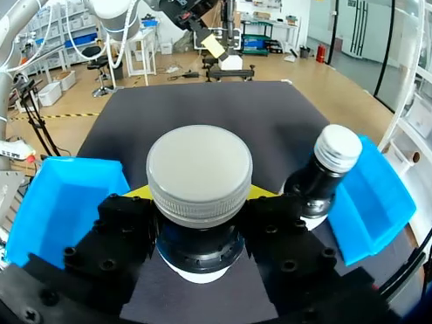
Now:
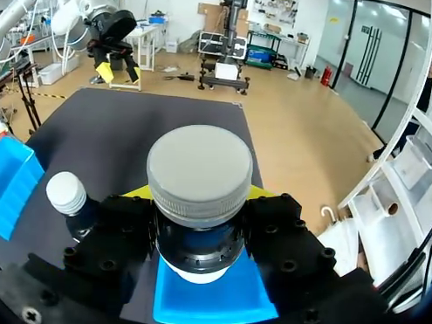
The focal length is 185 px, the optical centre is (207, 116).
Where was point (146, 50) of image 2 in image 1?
[141, 55]
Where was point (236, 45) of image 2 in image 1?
[234, 36]
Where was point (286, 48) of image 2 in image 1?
[278, 32]
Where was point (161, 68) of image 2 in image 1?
[163, 70]
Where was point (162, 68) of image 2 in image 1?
[164, 70]
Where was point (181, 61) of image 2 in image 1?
[181, 60]
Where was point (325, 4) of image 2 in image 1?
out of view
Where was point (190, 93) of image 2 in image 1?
hidden
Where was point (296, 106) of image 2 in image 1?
[301, 86]
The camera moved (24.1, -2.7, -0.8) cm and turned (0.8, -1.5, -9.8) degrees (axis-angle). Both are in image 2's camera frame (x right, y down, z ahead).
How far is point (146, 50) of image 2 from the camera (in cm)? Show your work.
Same point in image 1: (141, 55)
Lens distortion: too large to triangulate
Depth: about 285.7 cm
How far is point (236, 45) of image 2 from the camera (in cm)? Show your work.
Same point in image 1: (234, 36)
Lens distortion: too large to triangulate
Depth: about 332.7 cm
